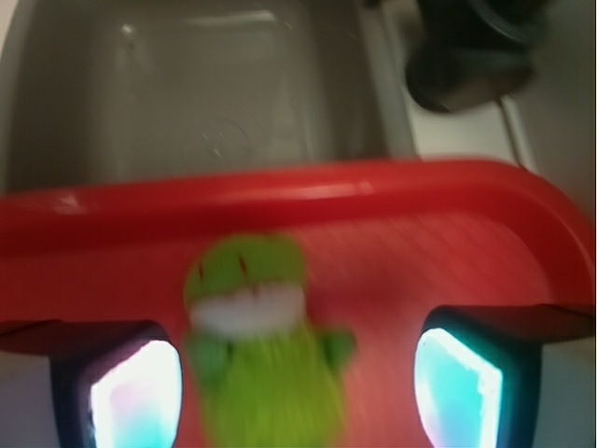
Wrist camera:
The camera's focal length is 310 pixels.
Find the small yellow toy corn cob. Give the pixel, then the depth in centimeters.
This photo doesn't show any small yellow toy corn cob.

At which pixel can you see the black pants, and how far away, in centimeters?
The camera can't see the black pants from here.

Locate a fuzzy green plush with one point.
<256, 346>

